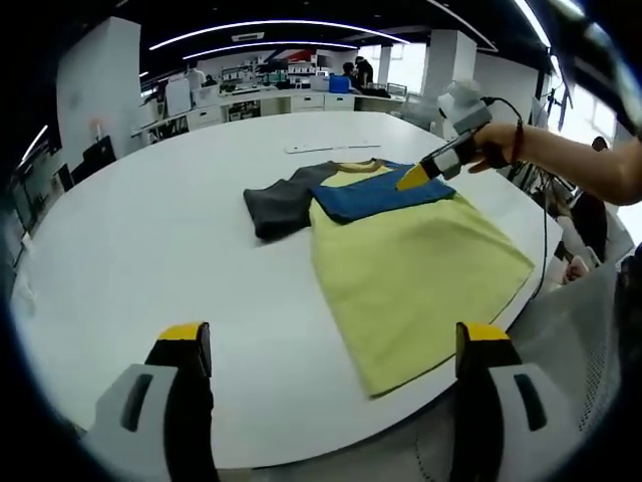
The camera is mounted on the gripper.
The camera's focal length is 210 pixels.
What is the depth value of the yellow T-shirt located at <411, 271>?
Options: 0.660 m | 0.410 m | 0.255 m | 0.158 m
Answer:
0.255 m
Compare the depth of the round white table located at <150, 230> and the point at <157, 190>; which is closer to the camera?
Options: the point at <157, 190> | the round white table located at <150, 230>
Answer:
the round white table located at <150, 230>
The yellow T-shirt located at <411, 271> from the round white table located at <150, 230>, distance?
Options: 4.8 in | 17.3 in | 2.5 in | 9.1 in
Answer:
17.3 in
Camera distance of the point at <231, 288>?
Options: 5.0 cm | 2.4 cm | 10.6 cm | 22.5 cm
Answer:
22.5 cm
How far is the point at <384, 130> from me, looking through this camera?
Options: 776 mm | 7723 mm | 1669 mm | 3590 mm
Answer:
776 mm
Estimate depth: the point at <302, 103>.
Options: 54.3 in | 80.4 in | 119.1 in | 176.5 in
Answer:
80.4 in
